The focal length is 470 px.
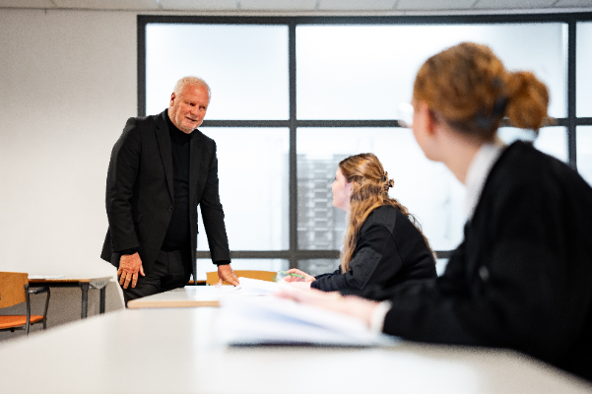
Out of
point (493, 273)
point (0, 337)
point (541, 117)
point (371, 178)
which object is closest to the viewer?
point (493, 273)

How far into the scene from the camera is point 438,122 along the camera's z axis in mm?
875

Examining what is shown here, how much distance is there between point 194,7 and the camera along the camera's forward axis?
4.28m

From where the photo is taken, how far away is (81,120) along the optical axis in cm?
430

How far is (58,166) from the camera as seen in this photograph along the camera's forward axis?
14.0 feet

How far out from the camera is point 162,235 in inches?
82.8

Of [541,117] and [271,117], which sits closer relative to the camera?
[541,117]

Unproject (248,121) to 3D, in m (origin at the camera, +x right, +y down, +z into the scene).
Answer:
(-0.43, -0.69, 4.34)

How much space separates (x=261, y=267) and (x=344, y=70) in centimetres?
200

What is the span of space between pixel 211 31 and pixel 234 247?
6.67 ft

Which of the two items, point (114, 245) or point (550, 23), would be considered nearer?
point (114, 245)

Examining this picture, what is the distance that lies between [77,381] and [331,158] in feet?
13.1

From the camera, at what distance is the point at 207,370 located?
54cm

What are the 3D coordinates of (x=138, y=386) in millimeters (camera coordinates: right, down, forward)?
(-158, 190, 474)

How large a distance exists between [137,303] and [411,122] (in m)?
0.87

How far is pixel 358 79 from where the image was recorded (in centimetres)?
448

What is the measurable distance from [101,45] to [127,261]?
3020mm

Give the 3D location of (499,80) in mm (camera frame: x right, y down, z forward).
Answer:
(342, -196, 796)

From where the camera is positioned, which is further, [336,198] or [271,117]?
[271,117]

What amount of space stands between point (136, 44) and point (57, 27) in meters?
0.73

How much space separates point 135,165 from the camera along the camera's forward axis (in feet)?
7.13

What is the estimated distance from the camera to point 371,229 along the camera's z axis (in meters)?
1.72

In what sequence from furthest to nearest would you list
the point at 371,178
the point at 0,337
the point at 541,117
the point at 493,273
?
the point at 0,337 > the point at 371,178 > the point at 541,117 > the point at 493,273
